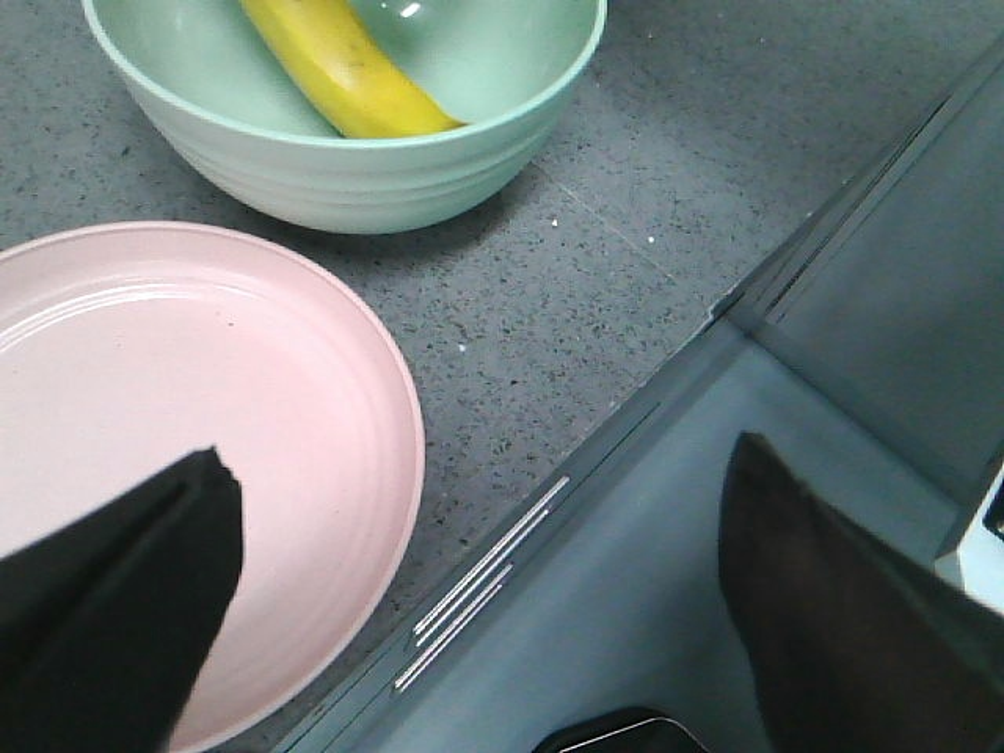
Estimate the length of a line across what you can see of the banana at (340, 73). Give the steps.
Actual span ≈ 3.7 cm
Endpoints: (311, 101), (372, 43)
Span in the image = sqrt((372 - 311)^2 + (101 - 43)^2) = 84 px
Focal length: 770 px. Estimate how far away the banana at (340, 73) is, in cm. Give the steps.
Distance from the camera = focal length * actual span / span in the image = 770 * 3.7 / 84 = 33.9 cm
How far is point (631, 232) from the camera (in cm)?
38.6
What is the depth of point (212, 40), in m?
0.36
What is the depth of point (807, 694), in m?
0.09
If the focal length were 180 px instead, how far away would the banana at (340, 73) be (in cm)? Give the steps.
Distance from the camera = focal length * actual span / span in the image = 180 * 3.7 / 84 = 7.9 cm
